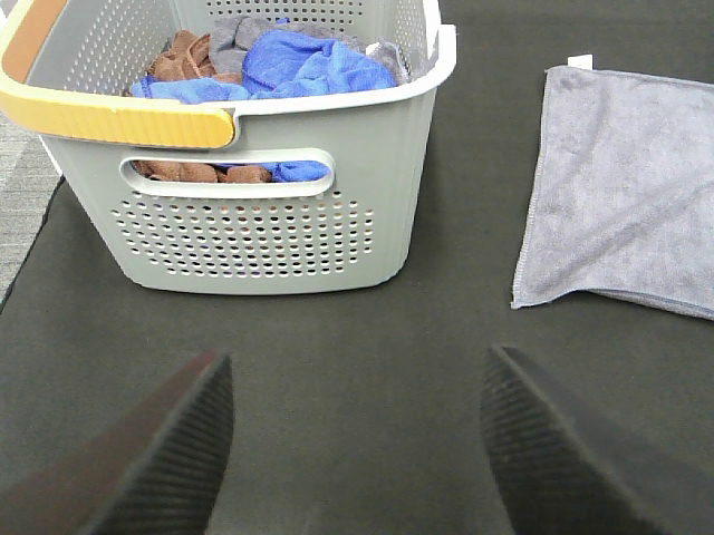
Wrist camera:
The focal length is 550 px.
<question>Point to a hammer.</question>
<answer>Can't see any hammer</answer>
